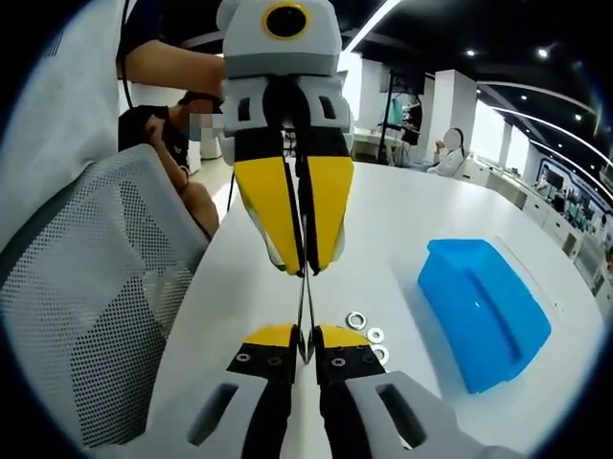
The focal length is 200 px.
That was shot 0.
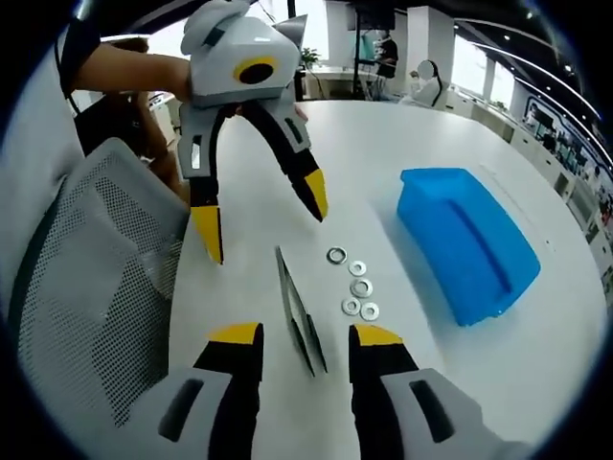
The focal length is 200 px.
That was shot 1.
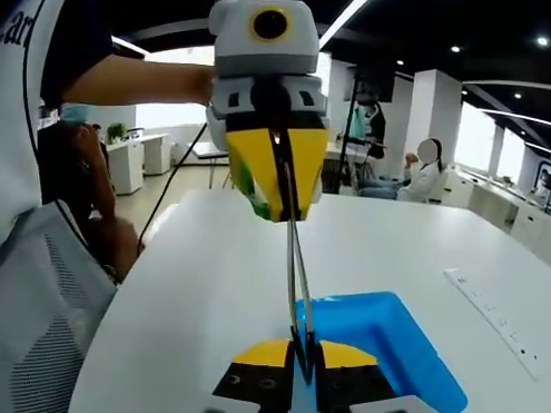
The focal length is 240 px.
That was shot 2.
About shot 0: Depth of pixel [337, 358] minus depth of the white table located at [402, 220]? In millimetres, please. Approx. -261 millimeters.
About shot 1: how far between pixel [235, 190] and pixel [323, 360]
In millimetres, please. Approx. 230 millimeters.
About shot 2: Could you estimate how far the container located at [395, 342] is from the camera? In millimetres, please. Approx. 208 millimeters.
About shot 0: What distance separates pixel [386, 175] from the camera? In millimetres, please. Approx. 575 millimeters.
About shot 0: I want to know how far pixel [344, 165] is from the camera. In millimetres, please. Approx. 82 millimeters.
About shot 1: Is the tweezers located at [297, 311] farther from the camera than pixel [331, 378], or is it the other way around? The tweezers located at [297, 311].
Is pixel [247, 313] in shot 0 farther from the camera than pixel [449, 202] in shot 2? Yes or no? No.
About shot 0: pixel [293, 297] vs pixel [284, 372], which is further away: Pixel [293, 297].
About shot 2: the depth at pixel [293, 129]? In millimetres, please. Approx. 119 millimeters.
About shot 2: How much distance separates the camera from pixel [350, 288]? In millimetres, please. Approx. 323 millimeters.
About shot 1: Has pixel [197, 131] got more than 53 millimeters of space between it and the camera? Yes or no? Yes.
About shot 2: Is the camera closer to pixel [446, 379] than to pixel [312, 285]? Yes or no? Yes.
